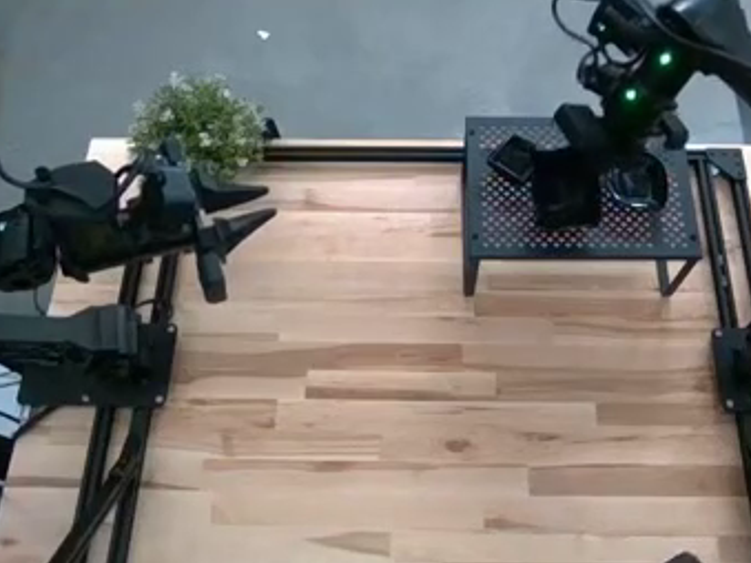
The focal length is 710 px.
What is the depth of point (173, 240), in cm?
72.3
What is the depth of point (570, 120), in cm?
81.6
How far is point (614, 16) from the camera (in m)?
0.80
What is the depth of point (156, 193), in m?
0.68
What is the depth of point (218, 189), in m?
0.75
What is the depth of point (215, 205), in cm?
78.1
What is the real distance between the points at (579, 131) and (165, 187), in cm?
45.0
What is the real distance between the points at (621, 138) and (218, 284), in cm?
49.3
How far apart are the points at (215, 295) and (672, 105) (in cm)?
55.4
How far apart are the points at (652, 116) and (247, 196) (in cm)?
47.4
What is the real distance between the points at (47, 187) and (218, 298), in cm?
18.8
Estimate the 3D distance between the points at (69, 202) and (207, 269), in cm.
13.7
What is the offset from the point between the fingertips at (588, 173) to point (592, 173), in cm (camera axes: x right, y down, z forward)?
0.2, 0.2, -1.8
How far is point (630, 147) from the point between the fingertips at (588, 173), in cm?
7.1
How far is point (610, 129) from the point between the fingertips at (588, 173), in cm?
8.8
